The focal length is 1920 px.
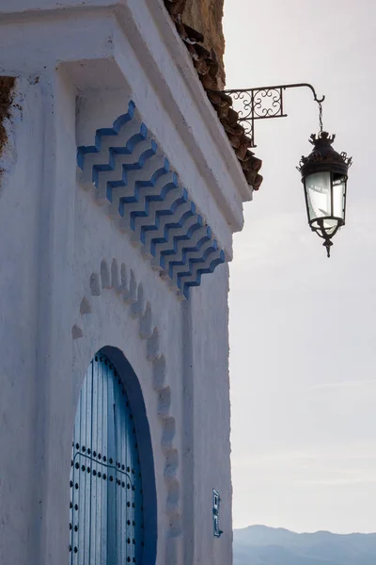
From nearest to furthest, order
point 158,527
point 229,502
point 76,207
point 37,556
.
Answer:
1. point 37,556
2. point 76,207
3. point 158,527
4. point 229,502

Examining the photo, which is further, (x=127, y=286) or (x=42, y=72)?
(x=127, y=286)

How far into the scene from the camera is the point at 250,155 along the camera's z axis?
12.7 m

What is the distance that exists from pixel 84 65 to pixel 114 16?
24 cm

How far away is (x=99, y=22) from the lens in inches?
311

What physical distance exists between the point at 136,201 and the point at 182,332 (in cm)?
221

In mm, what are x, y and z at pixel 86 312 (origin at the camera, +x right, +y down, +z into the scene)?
(-464, 136, 8794)

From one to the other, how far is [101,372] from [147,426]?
35.1 inches

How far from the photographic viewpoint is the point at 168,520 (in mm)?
10732

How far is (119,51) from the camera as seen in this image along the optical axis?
8.01 m

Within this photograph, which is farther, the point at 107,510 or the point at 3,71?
the point at 107,510

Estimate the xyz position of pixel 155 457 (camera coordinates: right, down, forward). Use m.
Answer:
(-0.18, 0.95, 10.49)

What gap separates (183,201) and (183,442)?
5.65ft

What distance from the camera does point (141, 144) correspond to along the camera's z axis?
8.88 meters

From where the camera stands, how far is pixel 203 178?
36.0ft

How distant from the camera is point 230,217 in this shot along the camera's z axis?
40.2 feet

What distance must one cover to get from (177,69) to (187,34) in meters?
0.27

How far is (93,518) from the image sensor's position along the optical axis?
893cm

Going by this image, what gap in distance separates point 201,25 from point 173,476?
17.2 feet

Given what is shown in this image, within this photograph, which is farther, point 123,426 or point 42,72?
point 123,426

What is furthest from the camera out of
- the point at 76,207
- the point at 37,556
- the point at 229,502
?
the point at 229,502

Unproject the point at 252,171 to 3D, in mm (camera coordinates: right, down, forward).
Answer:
(433, -743, 12890)

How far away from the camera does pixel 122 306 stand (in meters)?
9.82
